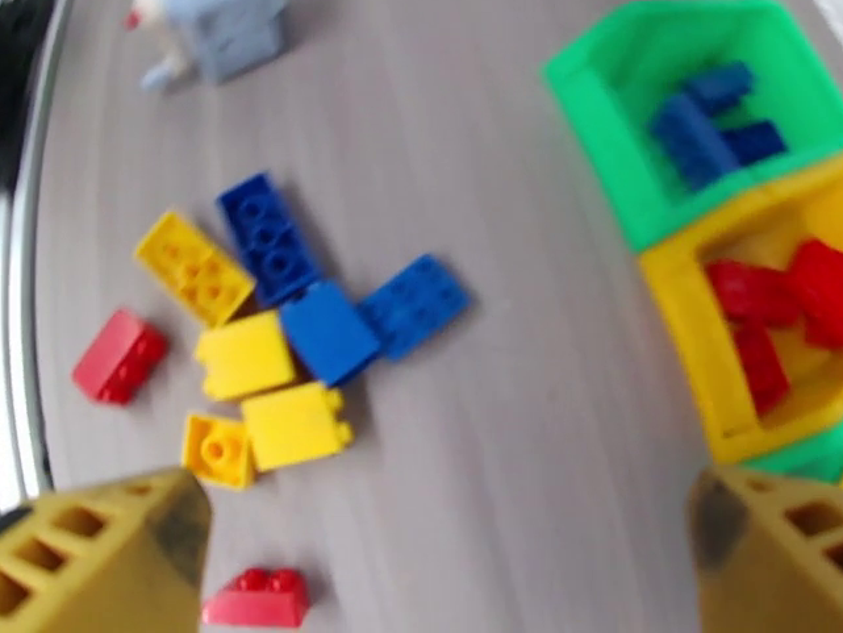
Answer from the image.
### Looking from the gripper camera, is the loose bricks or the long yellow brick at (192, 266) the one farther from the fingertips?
long yellow brick

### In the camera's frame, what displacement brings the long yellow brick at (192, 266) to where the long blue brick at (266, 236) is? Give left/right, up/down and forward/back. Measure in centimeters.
3.7 to the right, 1.5 up, 1.2 forward

